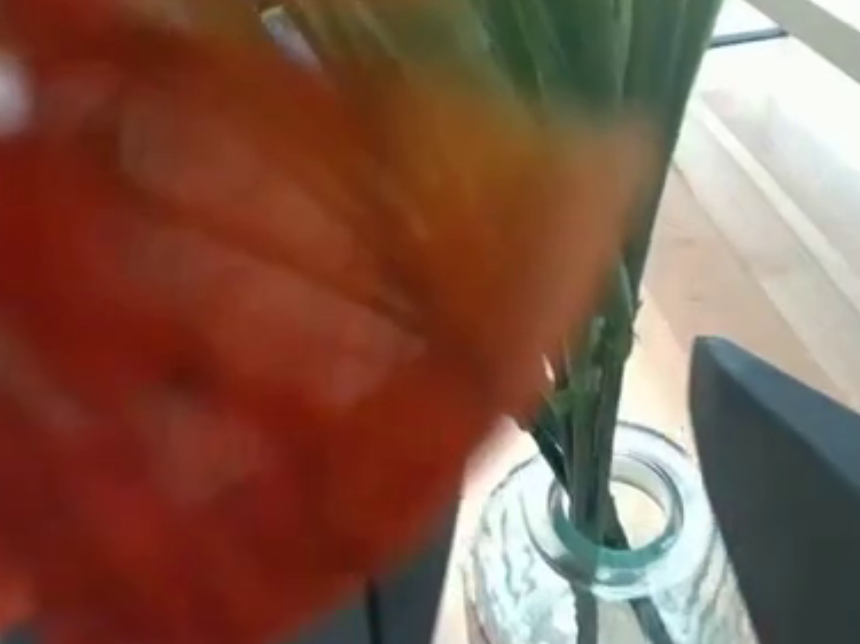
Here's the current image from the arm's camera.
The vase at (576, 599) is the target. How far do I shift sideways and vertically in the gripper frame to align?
right: 1 mm / down: 53 mm
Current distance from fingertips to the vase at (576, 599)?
54 mm
